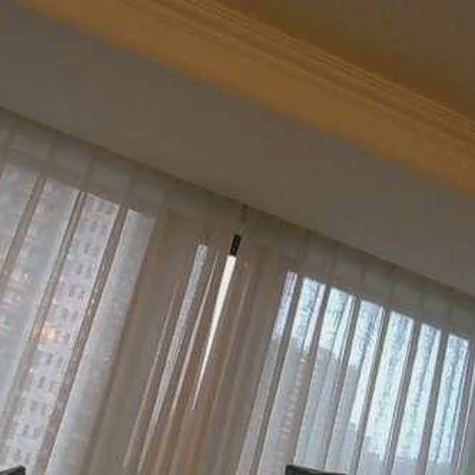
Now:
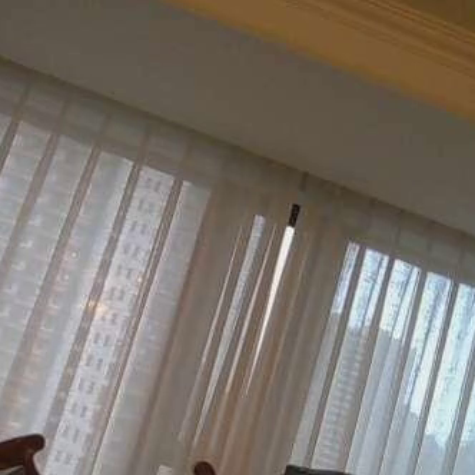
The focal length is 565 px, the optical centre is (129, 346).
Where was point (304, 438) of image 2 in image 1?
[246, 462]
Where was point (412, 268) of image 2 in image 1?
[347, 297]
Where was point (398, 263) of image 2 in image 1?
[334, 292]
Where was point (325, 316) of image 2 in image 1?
[266, 343]
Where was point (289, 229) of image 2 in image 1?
[231, 258]
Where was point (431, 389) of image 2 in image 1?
[366, 413]
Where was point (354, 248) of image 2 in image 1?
[292, 277]
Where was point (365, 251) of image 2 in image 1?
[303, 280]
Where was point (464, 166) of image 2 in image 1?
[390, 204]
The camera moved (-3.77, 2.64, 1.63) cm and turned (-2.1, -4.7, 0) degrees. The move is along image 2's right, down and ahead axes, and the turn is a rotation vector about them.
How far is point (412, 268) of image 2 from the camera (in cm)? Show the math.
Match in image 1: (347, 297)
Lens distortion: small
Corrected for the turn = (347, 297) rotated by (2.1, 4.7, 0) degrees = (403, 274)
Shift in x = 403 − 412 = -9 px, too small to triangulate
Estimated depth ≈ 267.7 cm
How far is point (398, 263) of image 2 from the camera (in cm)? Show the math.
Match in image 1: (334, 292)
Lens distortion: small
Corrected for the turn = (334, 292) rotated by (2.1, 4.7, 0) degrees = (389, 269)
Shift in x = 389 − 398 = -9 px, too small to triangulate
Estimated depth ≈ 267.0 cm
